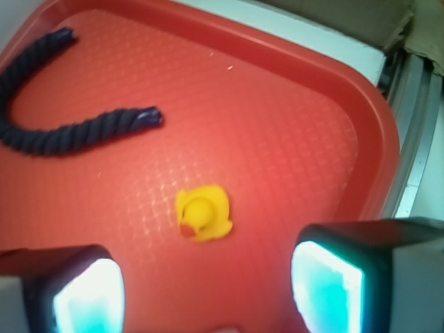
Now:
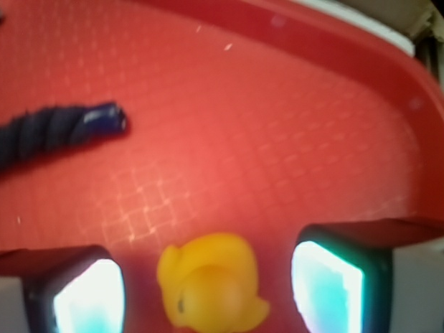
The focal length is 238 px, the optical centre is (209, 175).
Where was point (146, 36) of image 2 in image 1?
[176, 60]
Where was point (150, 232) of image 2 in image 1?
[173, 183]
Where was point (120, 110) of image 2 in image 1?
[159, 111]
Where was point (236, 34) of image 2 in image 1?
[236, 58]
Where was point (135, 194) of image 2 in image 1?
[165, 162]
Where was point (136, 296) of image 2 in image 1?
[163, 218]
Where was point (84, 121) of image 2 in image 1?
[138, 118]
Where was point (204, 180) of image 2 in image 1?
[206, 155]
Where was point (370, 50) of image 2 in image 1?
[327, 70]
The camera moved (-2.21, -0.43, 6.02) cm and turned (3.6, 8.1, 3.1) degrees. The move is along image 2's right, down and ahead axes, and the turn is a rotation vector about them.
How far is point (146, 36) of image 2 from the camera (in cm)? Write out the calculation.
Match in image 1: (176, 60)
Lens distortion: too large to triangulate
Estimated depth ≈ 11.4 cm
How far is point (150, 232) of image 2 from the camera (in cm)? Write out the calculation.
Match in image 1: (173, 183)
Lens distortion: small
Corrected for the turn = (173, 183) rotated by (-3.6, -8.1, -3.1) degrees = (138, 201)
Disparity in y = 201 − 232 = -31 px
Pixels from centre = 201 − 175 = 26 px
Depth = (focal length × move down − pixels from centre × move ahead) ÷ disparity = (238 × (-0.43) − 26 × 6.02) ÷ (-31) = (-102.34 − 156.52) ÷ (-31) = -258.86 ÷ (-31) = 8.4 cm
